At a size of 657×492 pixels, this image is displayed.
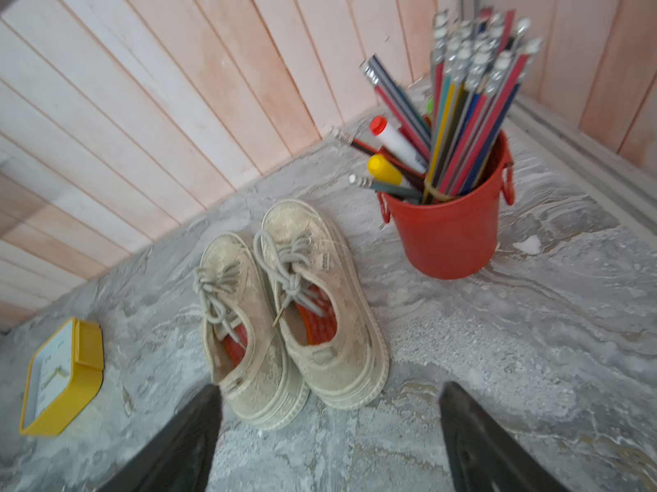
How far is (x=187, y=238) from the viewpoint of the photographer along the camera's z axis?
0.533m

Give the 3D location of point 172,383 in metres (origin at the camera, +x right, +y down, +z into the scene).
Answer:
(-0.206, 0.170, 0.369)

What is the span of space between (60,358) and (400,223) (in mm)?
569

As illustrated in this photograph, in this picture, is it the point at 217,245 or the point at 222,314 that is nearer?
the point at 222,314

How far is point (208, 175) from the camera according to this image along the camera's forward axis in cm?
51.8

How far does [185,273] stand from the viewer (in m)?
0.480

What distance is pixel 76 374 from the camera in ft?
1.344

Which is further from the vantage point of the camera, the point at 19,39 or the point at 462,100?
the point at 19,39

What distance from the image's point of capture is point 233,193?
54.4 cm

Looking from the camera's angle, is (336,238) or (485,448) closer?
(485,448)

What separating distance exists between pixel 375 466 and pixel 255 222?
351mm

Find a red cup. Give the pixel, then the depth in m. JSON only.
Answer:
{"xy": [451, 238], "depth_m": 0.218}

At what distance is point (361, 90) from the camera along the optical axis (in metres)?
0.464

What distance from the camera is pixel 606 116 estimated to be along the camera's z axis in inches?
11.66

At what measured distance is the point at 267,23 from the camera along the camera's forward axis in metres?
0.378

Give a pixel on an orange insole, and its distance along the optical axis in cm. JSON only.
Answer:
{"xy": [316, 326], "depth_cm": 25.4}

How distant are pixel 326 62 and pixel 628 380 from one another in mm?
475

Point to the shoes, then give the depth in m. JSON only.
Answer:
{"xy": [295, 307], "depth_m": 0.261}

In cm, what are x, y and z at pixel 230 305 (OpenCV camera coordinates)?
(-10.0, 5.6, 28.1)

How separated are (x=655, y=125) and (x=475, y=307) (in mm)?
237
